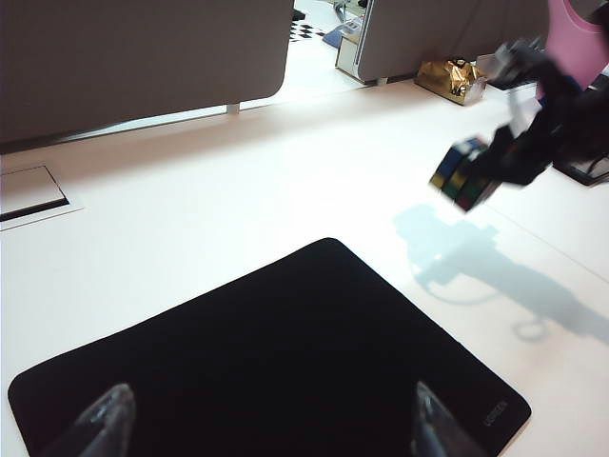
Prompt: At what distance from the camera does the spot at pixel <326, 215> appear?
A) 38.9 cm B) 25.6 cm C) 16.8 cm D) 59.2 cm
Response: D

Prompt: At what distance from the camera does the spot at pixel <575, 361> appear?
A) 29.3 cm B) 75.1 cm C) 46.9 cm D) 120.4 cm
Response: C

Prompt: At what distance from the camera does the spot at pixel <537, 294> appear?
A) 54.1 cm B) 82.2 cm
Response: A

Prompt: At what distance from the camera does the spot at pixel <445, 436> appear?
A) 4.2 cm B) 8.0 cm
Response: B

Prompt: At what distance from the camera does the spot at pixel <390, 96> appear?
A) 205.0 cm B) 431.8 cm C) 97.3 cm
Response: C

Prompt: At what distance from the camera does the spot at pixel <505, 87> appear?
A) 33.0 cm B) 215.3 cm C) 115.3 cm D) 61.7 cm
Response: C

